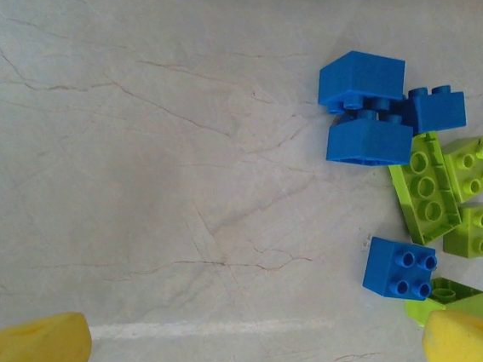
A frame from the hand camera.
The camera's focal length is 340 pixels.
Question: From the point of view of a person staring straight into this camera, is the blue lego at (399, 267) toward their left or right?
(A) left
(B) right
Answer: (A)

Question: A graduated filter darkens the photo progressively toward its top edge. Which of the blue brick at (365, 140) or the blue lego at (399, 267) gets darkened more?
(A) the blue brick
(B) the blue lego
Answer: (A)

Question: Calling sorted(objects, key=lambda o: o.y) on pixel coordinates with y pointing down, which is first, the blue lego at (399, 267) or the blue brick at (365, 140)?
(A) the blue lego
(B) the blue brick
Answer: (B)

